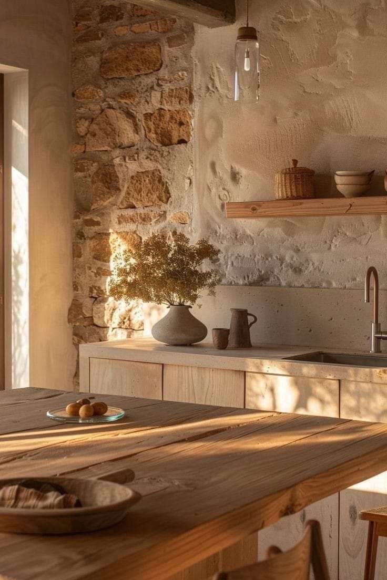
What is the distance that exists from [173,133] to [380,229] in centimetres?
131

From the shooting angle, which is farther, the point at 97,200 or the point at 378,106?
the point at 97,200

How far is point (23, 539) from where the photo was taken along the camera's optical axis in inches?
51.0

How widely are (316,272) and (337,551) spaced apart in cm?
137

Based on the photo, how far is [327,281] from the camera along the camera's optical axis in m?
4.05

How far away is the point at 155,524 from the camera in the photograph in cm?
135

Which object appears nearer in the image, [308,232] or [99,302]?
[308,232]

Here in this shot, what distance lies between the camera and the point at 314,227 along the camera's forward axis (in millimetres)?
4082

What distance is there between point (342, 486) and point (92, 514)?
664 millimetres

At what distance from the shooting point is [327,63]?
13.2 feet

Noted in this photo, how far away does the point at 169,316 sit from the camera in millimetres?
4062

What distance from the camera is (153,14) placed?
4578 millimetres

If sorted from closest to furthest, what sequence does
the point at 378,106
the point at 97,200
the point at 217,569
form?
the point at 217,569, the point at 378,106, the point at 97,200

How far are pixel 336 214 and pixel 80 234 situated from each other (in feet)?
5.74

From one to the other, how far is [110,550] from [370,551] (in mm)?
1635

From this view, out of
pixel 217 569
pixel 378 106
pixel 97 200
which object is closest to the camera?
pixel 217 569

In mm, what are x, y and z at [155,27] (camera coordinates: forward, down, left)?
(4578, -1450, 207)

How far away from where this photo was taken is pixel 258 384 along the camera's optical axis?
3.52m

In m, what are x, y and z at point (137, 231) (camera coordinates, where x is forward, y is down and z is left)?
(4.69, -0.33, 0.32)

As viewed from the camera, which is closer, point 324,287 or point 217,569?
point 217,569

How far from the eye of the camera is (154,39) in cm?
459

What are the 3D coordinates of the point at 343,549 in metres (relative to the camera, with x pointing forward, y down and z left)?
(3.29, 1.03, -0.59)

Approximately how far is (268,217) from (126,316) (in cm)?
108
